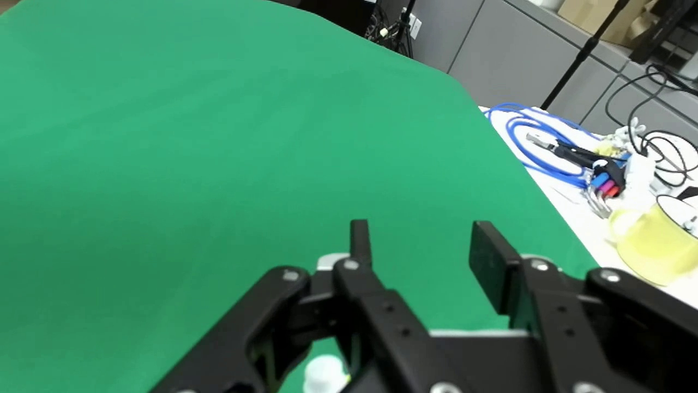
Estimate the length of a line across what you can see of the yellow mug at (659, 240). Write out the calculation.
Physical size ~ 9.7 cm
Edges: (649, 209), (673, 280)
Apparent size = sqrt((673 - 649)**2 + (280 - 209)**2) = 75 px
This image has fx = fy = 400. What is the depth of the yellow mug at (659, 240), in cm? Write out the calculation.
Distance from the camera = focal length * physical size / apparent size = 400 * 9.7 / 75 = 51.7 cm
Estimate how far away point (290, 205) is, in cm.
38.2
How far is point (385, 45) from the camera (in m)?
2.577
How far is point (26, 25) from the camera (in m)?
0.463
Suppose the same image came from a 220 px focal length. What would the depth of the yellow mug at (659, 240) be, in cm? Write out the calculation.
Distance from the camera = focal length * physical size / apparent size = 220 * 9.7 / 75 = 28.5 cm
